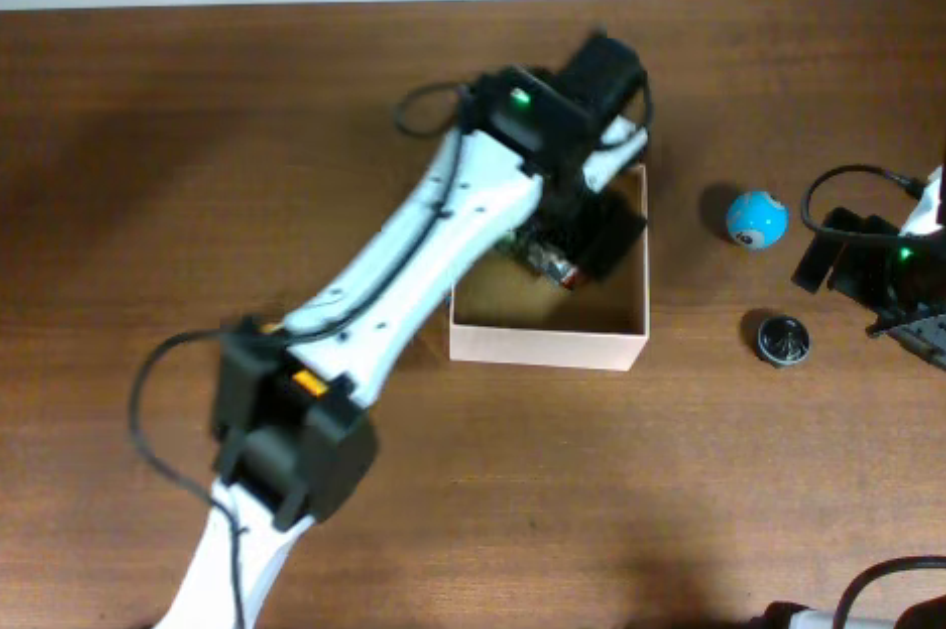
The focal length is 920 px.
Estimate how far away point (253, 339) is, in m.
0.515
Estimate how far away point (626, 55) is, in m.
0.634
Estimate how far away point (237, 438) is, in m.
0.564
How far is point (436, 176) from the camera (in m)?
0.559
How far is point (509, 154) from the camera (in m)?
0.562
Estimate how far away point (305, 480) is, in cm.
53.9
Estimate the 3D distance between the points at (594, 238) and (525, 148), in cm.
18.8
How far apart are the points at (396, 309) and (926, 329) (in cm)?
40.6
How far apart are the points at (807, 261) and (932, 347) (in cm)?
10.6
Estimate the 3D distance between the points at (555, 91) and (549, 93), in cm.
0.7
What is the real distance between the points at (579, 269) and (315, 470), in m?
0.302
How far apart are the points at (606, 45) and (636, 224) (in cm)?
17.1
